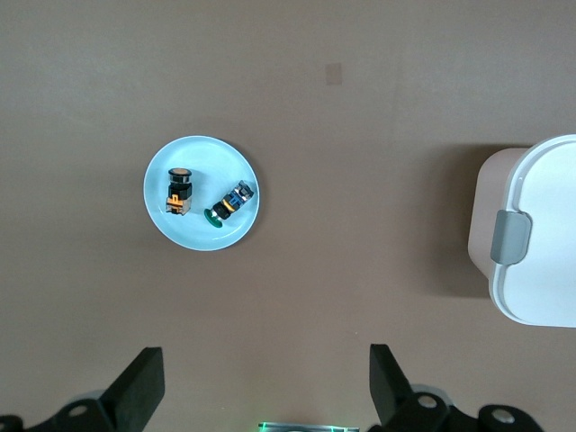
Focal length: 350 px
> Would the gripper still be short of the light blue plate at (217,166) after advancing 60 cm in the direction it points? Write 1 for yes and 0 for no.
0
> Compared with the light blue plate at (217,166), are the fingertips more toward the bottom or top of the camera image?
bottom
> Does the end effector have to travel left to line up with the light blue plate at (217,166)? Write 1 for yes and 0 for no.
1
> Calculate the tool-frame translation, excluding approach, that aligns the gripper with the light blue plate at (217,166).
left by 10.7 cm / up by 11.3 cm
